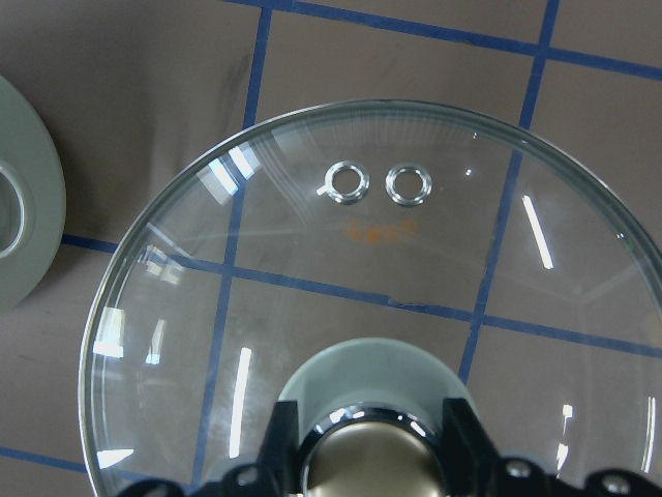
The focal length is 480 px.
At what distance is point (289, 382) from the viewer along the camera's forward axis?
15.5 centimetres

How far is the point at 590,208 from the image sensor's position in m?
0.18

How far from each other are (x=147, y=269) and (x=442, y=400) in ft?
0.43

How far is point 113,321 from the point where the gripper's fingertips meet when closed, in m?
0.11

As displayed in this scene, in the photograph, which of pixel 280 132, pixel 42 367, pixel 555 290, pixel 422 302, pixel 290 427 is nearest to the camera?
pixel 290 427

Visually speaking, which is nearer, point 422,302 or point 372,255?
point 372,255

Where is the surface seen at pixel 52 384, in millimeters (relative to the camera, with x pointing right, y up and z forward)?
(-284, -139, 475)

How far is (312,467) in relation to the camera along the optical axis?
129mm

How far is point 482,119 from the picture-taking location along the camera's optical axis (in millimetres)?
181

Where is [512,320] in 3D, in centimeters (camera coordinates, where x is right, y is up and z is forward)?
(15.9, -6.8, 43.5)

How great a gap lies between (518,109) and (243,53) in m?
0.24

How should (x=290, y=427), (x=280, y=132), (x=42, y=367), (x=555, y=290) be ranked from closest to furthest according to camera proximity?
1. (x=290, y=427)
2. (x=280, y=132)
3. (x=555, y=290)
4. (x=42, y=367)

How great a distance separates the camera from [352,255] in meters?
0.40

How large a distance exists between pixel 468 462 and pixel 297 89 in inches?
13.96

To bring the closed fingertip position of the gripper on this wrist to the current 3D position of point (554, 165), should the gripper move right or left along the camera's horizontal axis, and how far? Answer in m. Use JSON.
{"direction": "right", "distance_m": 0.071}

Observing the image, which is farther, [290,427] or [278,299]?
[278,299]

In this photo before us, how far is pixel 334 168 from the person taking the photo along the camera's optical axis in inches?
8.55

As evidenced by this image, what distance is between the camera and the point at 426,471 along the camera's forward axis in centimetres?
12.7

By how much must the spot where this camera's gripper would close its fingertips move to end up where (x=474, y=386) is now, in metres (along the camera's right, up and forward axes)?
(0.118, -0.073, 0.289)

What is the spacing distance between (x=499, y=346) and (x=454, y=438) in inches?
12.97

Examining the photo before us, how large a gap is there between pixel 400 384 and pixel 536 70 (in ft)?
1.15

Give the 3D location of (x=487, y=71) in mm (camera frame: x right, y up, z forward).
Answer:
(127, 147, 404)

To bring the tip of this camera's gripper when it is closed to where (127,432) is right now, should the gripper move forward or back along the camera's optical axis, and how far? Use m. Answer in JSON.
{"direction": "forward", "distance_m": 0.048}

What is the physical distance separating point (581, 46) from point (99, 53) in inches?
16.25

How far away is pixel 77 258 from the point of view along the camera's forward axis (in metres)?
0.45

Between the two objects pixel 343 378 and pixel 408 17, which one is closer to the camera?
pixel 343 378

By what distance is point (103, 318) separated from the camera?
19.2 cm
